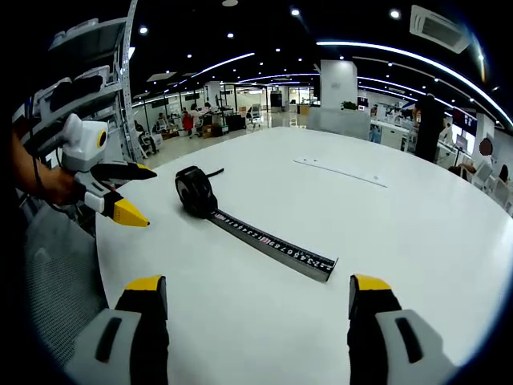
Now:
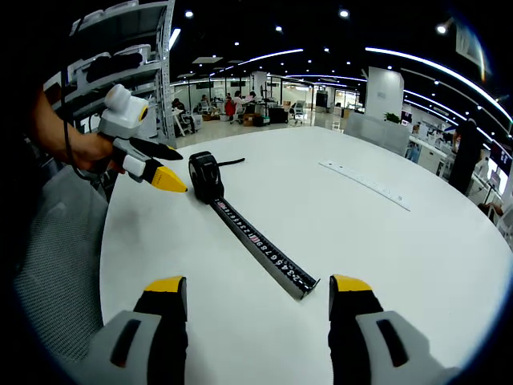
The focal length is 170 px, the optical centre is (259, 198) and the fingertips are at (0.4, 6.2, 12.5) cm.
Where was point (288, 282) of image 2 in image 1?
[309, 269]
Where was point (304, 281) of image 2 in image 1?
[325, 263]
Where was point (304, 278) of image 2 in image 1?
[324, 262]
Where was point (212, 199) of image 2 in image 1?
[207, 213]
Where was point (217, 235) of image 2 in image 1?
[224, 245]
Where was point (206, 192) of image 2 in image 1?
[200, 206]
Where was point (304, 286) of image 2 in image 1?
[326, 268]
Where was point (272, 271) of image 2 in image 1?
[291, 264]
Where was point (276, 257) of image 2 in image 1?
[292, 251]
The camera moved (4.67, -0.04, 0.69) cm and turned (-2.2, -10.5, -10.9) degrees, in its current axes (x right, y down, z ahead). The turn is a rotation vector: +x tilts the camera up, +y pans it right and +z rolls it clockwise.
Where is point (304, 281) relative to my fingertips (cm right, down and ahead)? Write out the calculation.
In image 1: (325, 263)
Lens distortion: large, but it has little effect on this depth
Without the rotation = (325, 263) rotated by (2.2, 10.5, 10.9) degrees = (348, 276)
Disparity in x = 348 − 304 = 44 px
Pixels from centre = 348 − 259 = 89 px
Depth = (focal length × move right − pixels from centre × move ahead) / disparity = (170 × 4.67 − 89 × 0.69) / 44 = (793.9 − 61.41) / 44 = 732.49 / 44 = 16.6 cm
Right of the camera ≈ 5.0 cm
Down from the camera ≈ 9.0 cm
From the fingertips = (right, down, depth) − fingertips = (5.0, 9.0, 16.6) − (0.4, 6.2, 12.5) = (4.6, 2.8, 4.1) cm
Between the fingers? no
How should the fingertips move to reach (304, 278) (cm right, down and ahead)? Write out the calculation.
In image 1: (324, 262)
Lens distortion: small
Without the rotation = (324, 262) rotated by (2.2, 10.5, 10.9) degrees = (347, 275)
Disparity in x = 347 − 304 = 43 px
Pixels from centre = 347 − 259 = 88 px
Depth = (focal length × move right − pixels from centre × move ahead) / disparity = (170 × 4.67 − 88 × 0.69) / 43 = (793.9 − 60.72) / 43 = 733.18 / 43 = 17.1 cm
Right of the camera ≈ 5.1 cm
Down from the camera ≈ 9.1 cm
From the fingertips = (right, down, depth) − fingertips = (5.1, 9.1, 17.1) − (0.4, 6.2, 12.5) = (4.7, 2.9, 4.6) cm
Between the fingers? no
